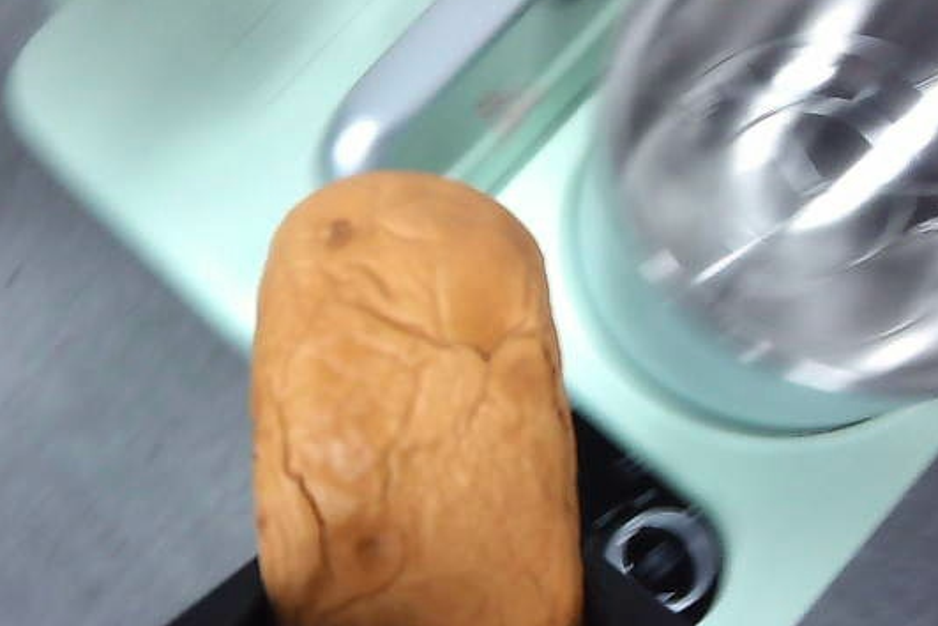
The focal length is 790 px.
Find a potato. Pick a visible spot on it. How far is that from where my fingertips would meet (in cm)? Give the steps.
Where the fingertips would meet: pixel (428, 576), depth ≈ 12.3 cm
Potato: pixel (417, 476), depth ≈ 9.9 cm
Ahead = object depth - fingertip depth = 9.9 - 12.3 = -2.4 cm
Right of the fingertips ≈ -0.2 cm
Down from the fingertips ≈ -1.8 cm
Straight-line distance = √(ahead² + right² + down²) = √((-2.4)² + (-0.2)² + (-1.8)²) = 3.0 cm
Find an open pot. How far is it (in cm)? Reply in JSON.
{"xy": [806, 195], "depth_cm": 26.9}
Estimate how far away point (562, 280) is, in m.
0.30
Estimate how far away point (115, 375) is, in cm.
36.7
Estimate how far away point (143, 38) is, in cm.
29.9
